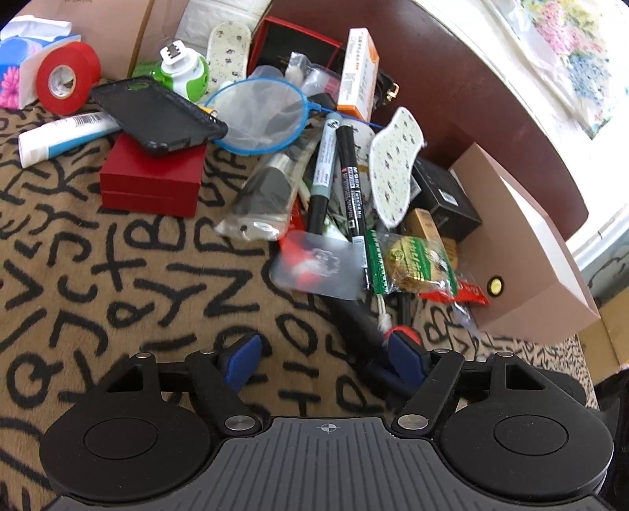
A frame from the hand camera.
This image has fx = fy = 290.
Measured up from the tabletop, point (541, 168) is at 18.8 cm.
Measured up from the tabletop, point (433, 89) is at 14.7 cm.
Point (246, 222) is 1.6 cm above the tabletop.
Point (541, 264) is 10.5 cm above the tabletop.
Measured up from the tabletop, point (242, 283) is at 0.0 cm.
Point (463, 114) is 14.6 cm above the tabletop.
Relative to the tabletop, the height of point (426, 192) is 5.3 cm.
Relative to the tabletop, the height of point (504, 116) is 19.9 cm.
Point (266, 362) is 0.0 cm above the tabletop.
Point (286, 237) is 1.8 cm above the tabletop.
